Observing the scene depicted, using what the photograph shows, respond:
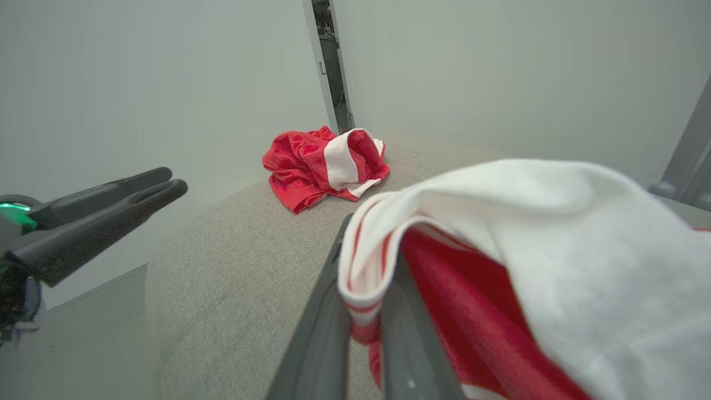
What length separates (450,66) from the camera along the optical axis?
2.358 ft

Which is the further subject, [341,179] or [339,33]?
[339,33]

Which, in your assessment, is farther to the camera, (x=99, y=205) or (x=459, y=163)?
(x=459, y=163)

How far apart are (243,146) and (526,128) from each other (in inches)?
29.24

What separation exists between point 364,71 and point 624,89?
0.729 metres

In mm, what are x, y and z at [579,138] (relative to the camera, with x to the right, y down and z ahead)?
(463, -124, 561)

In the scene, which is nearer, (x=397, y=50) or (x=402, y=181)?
(x=402, y=181)

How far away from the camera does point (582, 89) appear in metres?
0.521

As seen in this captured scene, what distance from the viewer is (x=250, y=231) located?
0.346 m

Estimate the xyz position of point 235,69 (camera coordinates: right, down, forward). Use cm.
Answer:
(-31.4, -33.6, 71.2)

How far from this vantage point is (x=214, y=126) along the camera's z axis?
73.6cm

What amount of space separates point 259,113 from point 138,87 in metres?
0.284

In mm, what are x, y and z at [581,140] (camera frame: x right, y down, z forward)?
(466, -120, 559)

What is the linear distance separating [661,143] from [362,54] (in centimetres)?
81.8

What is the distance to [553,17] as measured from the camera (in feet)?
1.666

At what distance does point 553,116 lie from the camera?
22.90 inches

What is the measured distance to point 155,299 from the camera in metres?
0.302

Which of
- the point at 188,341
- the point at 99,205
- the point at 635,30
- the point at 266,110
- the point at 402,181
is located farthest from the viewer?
the point at 266,110

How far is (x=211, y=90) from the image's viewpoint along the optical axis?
69.9 cm

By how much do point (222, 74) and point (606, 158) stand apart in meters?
0.891

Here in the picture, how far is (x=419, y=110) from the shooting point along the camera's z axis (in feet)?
2.835

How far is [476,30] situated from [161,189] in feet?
2.329

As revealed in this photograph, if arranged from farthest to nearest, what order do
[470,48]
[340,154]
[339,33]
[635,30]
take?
[339,33] → [470,48] → [635,30] → [340,154]
